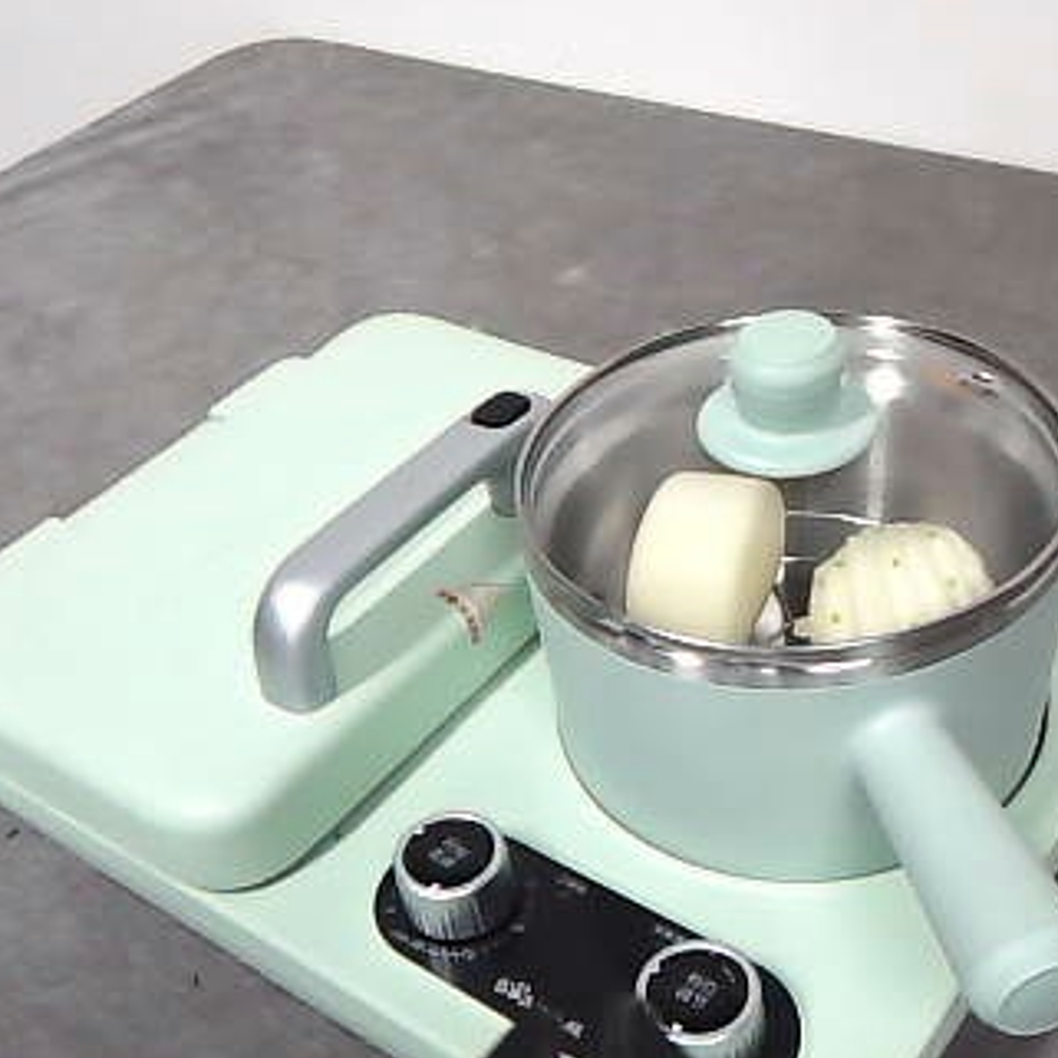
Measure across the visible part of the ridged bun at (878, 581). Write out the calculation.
Actual size ≈ 4.8 cm
Edge pixels: (813, 596), (980, 559)
Size in the image = √((980 - 813)² + (596 - 559)²) = 171 px
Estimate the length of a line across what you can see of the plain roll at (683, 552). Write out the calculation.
Actual size ≈ 4.5 cm
Edge pixels: (630, 544), (780, 568)
Size in the image = √((780 - 630)² + (568 - 544)²) = 152 px
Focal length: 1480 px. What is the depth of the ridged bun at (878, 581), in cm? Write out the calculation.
Distance = focal length × actual size / size in the image = 1480 × 4.8 / 171 = 41.5 cm
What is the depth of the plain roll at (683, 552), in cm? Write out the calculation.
Distance = focal length × actual size / size in the image = 1480 × 4.5 / 152 = 43.8 cm
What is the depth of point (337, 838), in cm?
45.8
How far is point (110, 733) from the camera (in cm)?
45.6
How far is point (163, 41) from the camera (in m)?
1.208
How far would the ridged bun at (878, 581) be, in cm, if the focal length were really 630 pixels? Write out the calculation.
Distance = focal length × actual size / size in the image = 630 × 4.8 / 171 = 17.7 cm
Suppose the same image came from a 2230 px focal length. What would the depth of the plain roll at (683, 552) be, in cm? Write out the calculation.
Distance = focal length × actual size / size in the image = 2230 × 4.5 / 152 = 66.0 cm
